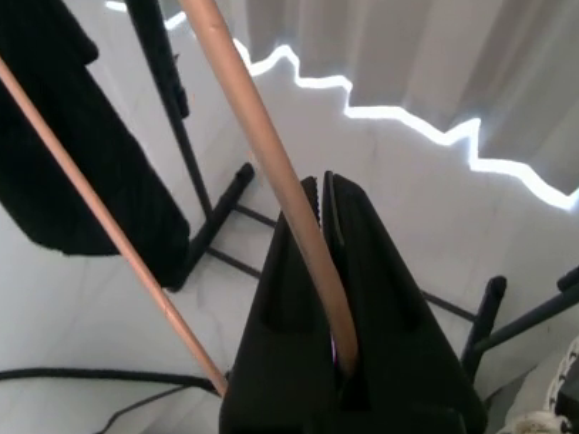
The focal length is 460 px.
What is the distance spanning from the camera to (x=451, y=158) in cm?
129.8

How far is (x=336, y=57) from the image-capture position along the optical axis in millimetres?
1280

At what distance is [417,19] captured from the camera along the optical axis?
1.03 m

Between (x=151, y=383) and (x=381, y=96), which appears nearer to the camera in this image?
(x=151, y=383)

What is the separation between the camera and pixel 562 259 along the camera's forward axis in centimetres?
117.8

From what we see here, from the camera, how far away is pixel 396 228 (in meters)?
1.24

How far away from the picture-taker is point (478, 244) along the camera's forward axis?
121.0 cm

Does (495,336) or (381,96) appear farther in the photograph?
(381,96)

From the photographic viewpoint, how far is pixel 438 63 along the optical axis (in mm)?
1097

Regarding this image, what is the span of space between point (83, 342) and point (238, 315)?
1.202 ft

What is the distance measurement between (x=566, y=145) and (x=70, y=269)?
1.25 m

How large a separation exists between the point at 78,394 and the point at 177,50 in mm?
1051

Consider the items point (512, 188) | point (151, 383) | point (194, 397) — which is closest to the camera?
point (194, 397)

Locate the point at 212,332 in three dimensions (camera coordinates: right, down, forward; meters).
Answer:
(-0.191, 0.284, 1.148)

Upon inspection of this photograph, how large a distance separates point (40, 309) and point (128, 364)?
26.1cm

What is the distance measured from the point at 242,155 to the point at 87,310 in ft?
1.92

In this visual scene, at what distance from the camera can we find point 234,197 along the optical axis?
4.105 feet

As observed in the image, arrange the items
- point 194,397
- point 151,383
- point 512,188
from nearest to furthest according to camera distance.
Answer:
point 194,397
point 151,383
point 512,188

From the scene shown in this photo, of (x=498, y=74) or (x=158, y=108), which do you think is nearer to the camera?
(x=498, y=74)

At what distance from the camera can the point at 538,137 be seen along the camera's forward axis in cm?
113.4

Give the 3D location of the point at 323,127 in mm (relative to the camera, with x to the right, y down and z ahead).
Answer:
(101, -268, 1359)

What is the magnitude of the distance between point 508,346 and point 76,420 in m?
1.00

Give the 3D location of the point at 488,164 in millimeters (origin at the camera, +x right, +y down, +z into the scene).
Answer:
(550, -147, 1269)
